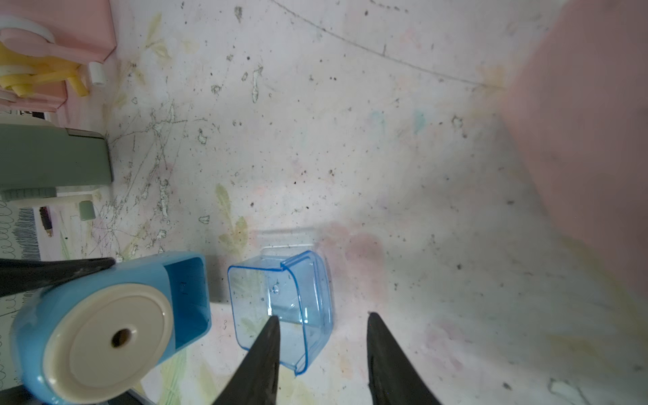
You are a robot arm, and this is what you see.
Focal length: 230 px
left shift needed to align gripper with the blue pencil sharpener near column 95, row 329? Return a boolean. True
I'd like the distance from the camera to the blue pencil sharpener near column 95, row 329. 106 millimetres.
In its own camera frame, must the tool tip rise or drop to point straight at the blue pencil sharpener near column 95, row 329? Down.
